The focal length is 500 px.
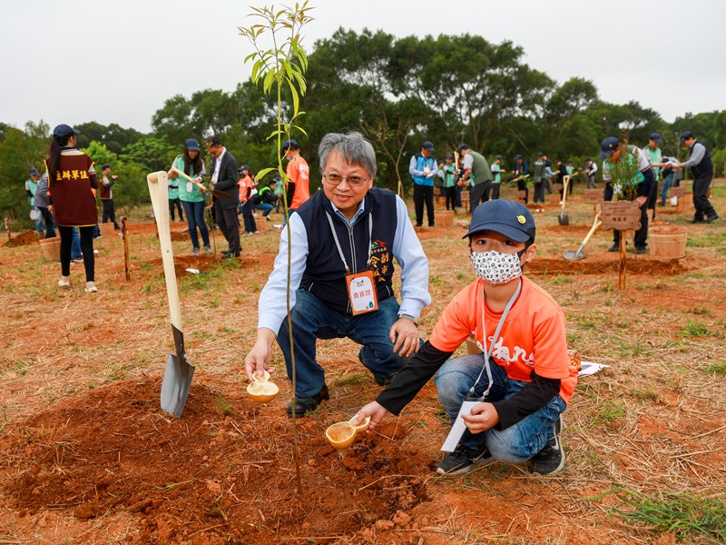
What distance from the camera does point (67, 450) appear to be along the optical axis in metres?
2.38

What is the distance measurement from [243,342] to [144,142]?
41712mm

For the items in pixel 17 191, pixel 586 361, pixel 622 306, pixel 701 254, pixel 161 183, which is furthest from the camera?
pixel 17 191

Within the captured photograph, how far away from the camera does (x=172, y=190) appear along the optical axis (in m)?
8.83

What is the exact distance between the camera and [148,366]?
364 cm

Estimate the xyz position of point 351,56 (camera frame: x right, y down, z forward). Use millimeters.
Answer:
(-659, -12265, 28586)

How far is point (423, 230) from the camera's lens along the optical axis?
11.1m

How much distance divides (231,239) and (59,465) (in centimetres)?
598

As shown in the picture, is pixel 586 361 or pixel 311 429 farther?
pixel 586 361

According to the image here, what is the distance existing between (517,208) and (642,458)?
4.25 feet

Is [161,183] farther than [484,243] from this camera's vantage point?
Yes

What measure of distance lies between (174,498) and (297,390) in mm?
961

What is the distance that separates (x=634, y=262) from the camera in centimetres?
618

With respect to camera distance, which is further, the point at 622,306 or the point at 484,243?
the point at 622,306

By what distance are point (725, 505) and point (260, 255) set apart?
749 cm

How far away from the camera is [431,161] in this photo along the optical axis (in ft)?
35.3

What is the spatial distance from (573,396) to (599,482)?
84 centimetres

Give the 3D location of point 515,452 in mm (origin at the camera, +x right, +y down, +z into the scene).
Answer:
(615, 726, 2046)

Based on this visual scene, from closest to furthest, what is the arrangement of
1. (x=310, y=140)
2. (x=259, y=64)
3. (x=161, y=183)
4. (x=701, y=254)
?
(x=259, y=64) < (x=161, y=183) < (x=701, y=254) < (x=310, y=140)

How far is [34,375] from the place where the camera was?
3.49 m

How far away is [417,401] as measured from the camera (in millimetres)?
2992

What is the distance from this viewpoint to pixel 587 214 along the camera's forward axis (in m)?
14.2

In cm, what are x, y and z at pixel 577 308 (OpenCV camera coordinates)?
(199, 33, 472)
